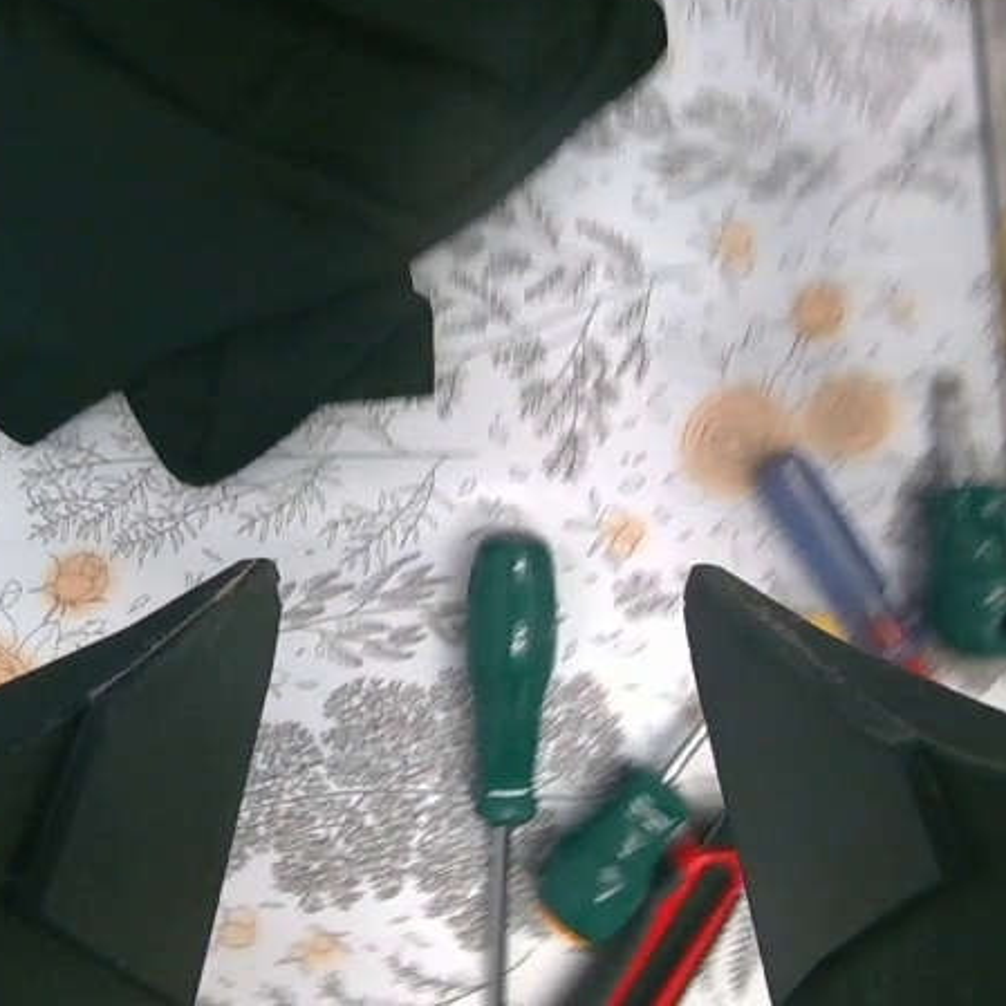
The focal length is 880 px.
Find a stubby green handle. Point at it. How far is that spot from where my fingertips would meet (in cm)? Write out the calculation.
Where the fingertips would meet: at (480, 583), depth: about 14.9 cm
Stubby green handle: at (599, 872), depth: about 28.4 cm
Ahead = object depth - fingertip depth = 28.4 - 14.9 = 13.5 cm
Right of the fingertips: about 3.7 cm
Down from the fingertips: about 11.1 cm
Distance = sqrt(ahead^2 + right^2 + down^2) = sqrt(13.5^2 + 3.7^2 + 11.1^2) = 17.9 cm
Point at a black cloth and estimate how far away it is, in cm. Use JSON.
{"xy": [144, 164], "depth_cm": 25.6}
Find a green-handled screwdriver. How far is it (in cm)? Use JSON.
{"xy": [514, 585], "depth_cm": 27.9}
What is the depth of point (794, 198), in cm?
30.7
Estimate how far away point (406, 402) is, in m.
0.30
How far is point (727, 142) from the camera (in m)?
0.30
